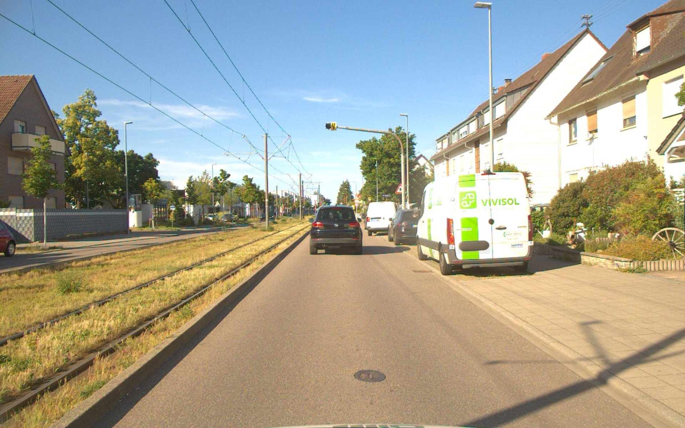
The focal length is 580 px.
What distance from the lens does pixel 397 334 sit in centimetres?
727

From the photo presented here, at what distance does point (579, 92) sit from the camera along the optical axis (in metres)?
29.2

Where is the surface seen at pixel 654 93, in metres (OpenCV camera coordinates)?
(11.43, -4.18, 21.52)

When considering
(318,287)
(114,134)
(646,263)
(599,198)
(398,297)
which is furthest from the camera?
(114,134)

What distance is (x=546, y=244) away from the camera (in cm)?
1823

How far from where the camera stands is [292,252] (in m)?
20.9

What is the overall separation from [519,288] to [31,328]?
8174mm

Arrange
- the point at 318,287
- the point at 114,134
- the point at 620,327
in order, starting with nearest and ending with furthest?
1. the point at 620,327
2. the point at 318,287
3. the point at 114,134

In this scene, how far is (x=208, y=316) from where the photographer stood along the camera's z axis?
774cm

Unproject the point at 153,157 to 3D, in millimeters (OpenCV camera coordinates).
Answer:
(-24514, -6366, 72436)

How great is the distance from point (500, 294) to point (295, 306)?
3.69m

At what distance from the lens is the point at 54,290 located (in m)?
11.8

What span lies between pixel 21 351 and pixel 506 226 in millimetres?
9689

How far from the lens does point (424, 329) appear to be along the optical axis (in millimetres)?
7637

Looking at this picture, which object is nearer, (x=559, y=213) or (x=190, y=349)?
(x=190, y=349)

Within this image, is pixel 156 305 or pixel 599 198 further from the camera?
pixel 599 198

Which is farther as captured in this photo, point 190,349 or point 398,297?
point 398,297

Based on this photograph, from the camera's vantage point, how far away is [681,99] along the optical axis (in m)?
9.08

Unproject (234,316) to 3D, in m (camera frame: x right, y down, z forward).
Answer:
(-1.68, 1.50, 8.55)

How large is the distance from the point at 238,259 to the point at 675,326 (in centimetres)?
1379

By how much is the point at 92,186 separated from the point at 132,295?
5957 cm

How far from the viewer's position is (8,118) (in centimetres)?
4141

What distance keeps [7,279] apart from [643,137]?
2209 cm
